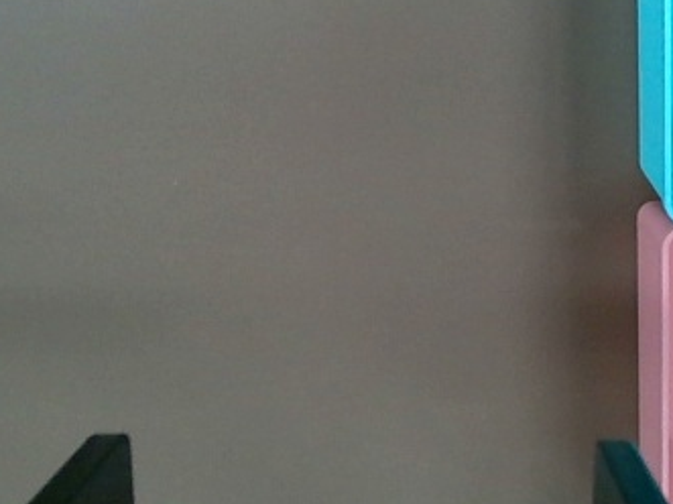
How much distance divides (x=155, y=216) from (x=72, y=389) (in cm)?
16.3

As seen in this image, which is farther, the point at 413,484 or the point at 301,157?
the point at 413,484

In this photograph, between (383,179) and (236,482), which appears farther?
(236,482)

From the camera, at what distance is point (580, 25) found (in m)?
0.538

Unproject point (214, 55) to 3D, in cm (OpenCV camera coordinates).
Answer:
(-8.8, -14.4, 57.5)

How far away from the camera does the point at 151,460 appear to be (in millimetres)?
679

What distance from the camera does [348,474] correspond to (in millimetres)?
663

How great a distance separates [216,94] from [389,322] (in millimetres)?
217

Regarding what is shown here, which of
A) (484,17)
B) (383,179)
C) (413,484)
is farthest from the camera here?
(413,484)

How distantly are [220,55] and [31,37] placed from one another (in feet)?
0.458

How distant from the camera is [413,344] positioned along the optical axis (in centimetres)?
62.4

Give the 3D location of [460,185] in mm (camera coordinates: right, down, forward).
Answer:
(93, -50, 582)

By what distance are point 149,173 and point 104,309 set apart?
0.117 meters

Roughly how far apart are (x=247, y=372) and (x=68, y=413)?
152mm

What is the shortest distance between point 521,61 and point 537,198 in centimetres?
10.3

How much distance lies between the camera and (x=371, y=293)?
615 mm

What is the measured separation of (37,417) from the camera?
0.679 m

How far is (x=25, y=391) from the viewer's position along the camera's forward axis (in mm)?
673

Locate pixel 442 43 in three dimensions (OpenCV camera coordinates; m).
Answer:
(0.076, -0.151, 0.553)

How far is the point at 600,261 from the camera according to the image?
0.587 metres

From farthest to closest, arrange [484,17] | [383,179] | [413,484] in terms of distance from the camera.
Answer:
[413,484] → [383,179] → [484,17]

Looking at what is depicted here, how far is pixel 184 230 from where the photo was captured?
61.7 centimetres

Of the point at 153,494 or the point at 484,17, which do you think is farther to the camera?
the point at 153,494
